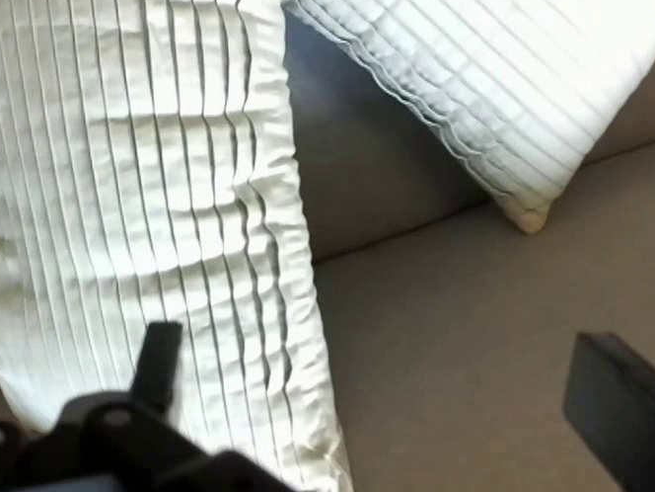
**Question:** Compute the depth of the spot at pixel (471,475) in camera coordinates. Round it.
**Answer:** Approximately 0.43 m.

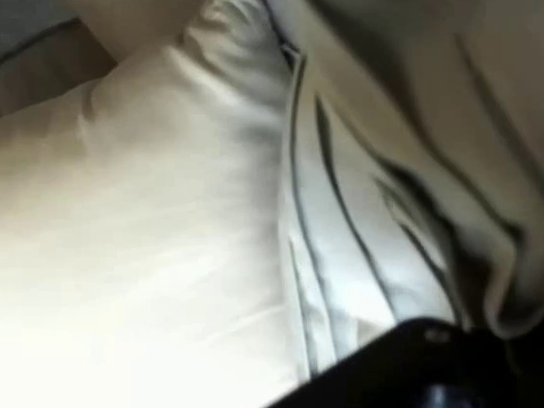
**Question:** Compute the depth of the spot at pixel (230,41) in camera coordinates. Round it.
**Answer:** Approximately 0.33 m.

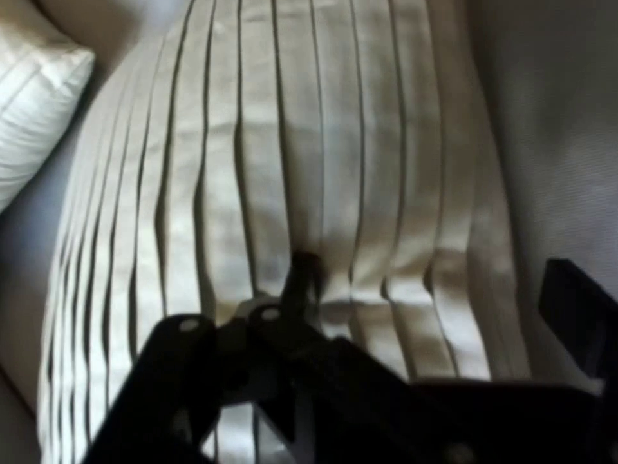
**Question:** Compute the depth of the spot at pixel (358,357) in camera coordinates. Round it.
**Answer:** Approximately 0.09 m.

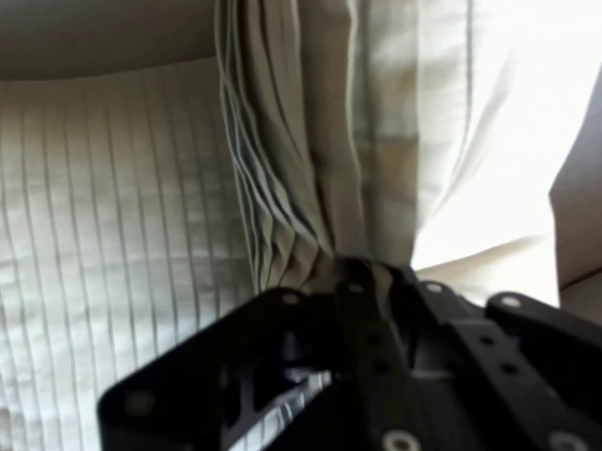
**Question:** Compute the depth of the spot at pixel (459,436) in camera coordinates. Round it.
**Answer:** Approximately 0.08 m.

